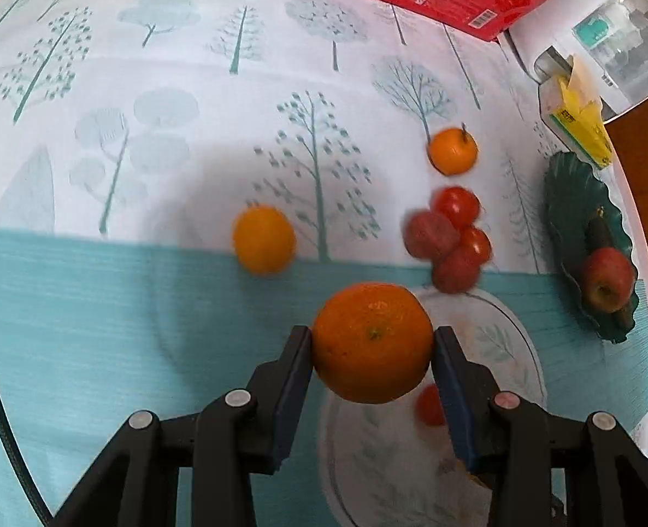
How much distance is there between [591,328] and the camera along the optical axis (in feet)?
0.92

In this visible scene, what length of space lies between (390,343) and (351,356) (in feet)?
0.04

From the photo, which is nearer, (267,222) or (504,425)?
(504,425)

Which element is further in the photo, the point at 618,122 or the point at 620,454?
the point at 618,122

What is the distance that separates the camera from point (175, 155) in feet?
0.58

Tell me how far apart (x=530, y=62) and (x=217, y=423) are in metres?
0.57

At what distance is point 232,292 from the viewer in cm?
17.0

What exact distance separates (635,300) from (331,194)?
0.42 metres

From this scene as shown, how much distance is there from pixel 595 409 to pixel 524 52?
51.6 centimetres

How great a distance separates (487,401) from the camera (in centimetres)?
7.4

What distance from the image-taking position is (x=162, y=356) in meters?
0.15

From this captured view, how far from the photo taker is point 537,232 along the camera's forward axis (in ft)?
0.92

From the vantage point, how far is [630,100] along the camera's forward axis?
0.35m

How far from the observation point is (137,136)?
17.0 centimetres

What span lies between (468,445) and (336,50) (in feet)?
0.96

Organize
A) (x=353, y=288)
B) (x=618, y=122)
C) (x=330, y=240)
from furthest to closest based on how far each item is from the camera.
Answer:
(x=618, y=122), (x=330, y=240), (x=353, y=288)

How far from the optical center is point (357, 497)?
158mm

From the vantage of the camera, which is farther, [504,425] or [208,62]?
[208,62]

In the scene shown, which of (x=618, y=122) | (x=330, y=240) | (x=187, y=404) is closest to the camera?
(x=187, y=404)

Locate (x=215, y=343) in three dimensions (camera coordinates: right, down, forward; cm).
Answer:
(-5.5, 4.0, 16.0)

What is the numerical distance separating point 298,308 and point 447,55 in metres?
0.33

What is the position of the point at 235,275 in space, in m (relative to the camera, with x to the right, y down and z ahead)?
(-0.047, 0.007, 0.173)

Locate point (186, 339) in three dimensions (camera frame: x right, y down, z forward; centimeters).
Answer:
(-6.9, 3.8, 15.5)
